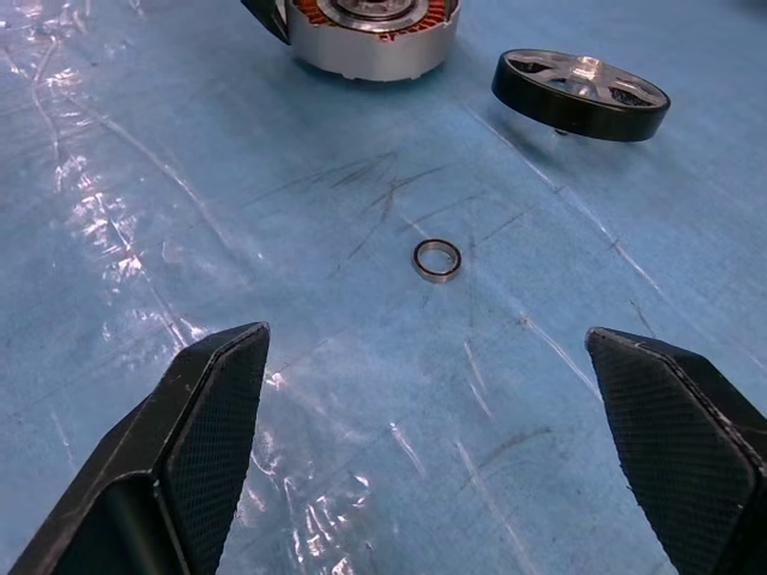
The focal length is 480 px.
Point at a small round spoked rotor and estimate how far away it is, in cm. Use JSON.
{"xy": [579, 95], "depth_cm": 20.9}
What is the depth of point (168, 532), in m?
0.060
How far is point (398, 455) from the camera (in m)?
0.156
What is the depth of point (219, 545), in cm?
7.3
